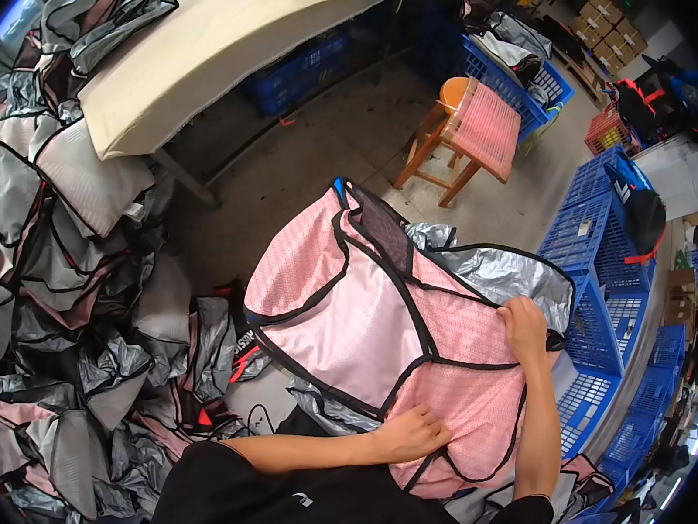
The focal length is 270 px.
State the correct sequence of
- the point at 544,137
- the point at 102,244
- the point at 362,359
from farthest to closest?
1. the point at 544,137
2. the point at 102,244
3. the point at 362,359

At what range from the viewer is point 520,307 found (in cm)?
39.7

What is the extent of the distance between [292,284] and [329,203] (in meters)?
0.207

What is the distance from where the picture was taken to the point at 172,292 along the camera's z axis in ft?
2.612

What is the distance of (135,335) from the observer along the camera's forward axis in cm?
63.8

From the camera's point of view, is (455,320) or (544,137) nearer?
(455,320)

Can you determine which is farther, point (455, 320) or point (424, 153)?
point (424, 153)

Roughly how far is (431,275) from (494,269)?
148 mm

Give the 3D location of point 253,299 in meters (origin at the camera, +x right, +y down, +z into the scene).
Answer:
(-0.161, 0.064, 0.431)

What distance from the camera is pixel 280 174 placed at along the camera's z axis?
1.188m

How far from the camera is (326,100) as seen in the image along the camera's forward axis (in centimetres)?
121.1

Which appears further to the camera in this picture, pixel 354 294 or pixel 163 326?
pixel 163 326

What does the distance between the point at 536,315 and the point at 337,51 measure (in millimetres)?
1379

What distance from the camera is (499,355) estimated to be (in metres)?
0.425

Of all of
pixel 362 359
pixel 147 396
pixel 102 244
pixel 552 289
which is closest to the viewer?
pixel 362 359

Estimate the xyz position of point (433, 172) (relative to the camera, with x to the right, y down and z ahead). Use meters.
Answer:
(0.442, -0.463, 1.284)

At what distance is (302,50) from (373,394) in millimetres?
1359

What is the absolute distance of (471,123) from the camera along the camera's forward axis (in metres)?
0.636

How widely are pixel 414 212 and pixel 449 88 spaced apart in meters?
0.615

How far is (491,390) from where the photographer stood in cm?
41.0

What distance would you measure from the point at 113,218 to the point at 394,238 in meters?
0.696

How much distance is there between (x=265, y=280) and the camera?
453mm

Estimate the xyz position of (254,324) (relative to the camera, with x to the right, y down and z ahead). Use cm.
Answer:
(-15.7, 10.5, 42.1)
